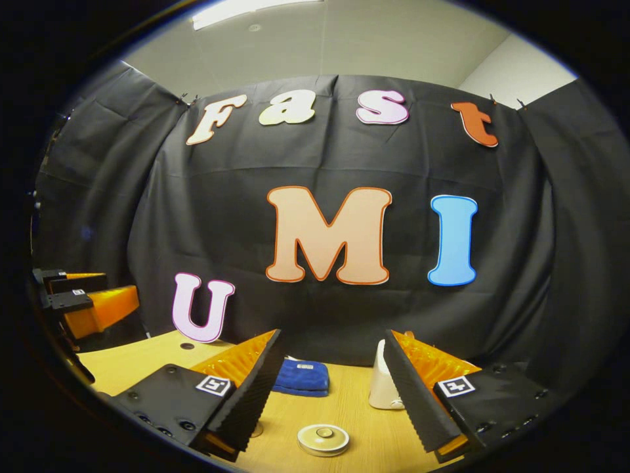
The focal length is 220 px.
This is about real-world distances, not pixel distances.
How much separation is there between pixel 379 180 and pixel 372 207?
0.357 ft

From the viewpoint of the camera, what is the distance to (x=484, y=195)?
0.527 meters

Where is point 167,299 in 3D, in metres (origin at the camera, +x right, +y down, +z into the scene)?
(-0.634, 0.289, 0.687)

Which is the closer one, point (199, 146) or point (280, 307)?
point (280, 307)

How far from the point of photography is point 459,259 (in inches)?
20.59

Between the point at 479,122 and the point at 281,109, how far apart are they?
0.885m

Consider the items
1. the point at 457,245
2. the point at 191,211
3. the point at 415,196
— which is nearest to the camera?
the point at 457,245

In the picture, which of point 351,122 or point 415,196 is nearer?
point 415,196

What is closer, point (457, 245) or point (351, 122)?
point (457, 245)

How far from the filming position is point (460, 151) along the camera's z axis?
58.2 centimetres

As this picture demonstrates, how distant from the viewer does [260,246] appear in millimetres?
668

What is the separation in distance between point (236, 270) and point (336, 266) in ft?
1.132

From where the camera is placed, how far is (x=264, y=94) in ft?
2.652

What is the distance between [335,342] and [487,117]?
128.1 cm

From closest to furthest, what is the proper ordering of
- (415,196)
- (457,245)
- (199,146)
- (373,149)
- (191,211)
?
(457,245)
(415,196)
(373,149)
(191,211)
(199,146)

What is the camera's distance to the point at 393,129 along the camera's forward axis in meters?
0.658

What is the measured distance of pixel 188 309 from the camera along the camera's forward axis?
65.5cm

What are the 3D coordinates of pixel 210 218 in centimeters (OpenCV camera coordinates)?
(-37.9, -7.5, 69.7)

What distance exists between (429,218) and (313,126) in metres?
0.564

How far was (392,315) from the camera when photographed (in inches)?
22.76

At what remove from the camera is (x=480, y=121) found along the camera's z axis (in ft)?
1.918

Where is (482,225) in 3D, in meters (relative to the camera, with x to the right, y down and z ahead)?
(0.525, -0.047, 0.515)

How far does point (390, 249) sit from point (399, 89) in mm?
881
